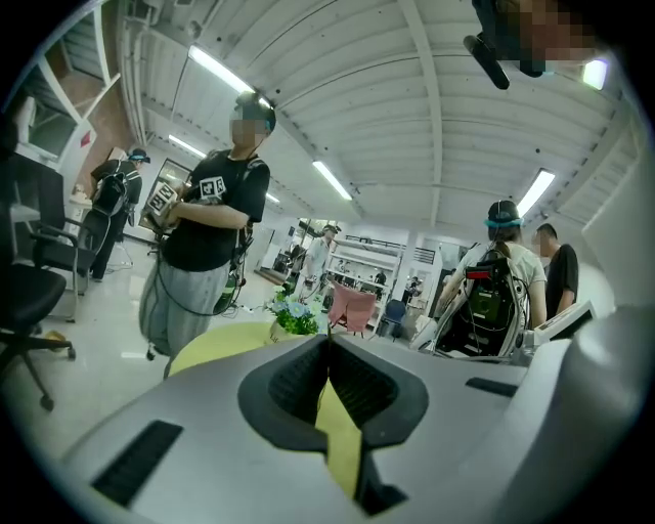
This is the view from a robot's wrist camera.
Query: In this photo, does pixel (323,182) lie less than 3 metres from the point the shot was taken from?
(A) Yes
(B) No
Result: B
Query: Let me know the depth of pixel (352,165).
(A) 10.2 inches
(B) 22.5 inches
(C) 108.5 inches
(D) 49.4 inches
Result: C
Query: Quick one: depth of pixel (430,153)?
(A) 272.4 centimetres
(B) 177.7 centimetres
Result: B
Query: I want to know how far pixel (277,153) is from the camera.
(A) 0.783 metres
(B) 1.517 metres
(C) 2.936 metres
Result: C
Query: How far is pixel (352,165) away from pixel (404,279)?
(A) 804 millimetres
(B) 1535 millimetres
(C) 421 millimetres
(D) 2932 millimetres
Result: D
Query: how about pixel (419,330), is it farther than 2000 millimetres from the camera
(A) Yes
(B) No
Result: A
